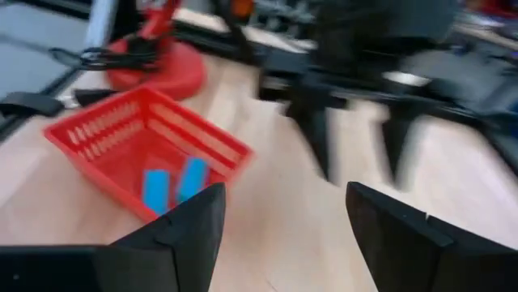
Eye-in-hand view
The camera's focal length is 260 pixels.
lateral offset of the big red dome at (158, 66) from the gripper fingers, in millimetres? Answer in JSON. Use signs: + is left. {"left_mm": 152}
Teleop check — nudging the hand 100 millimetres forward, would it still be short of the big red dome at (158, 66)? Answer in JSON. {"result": true}
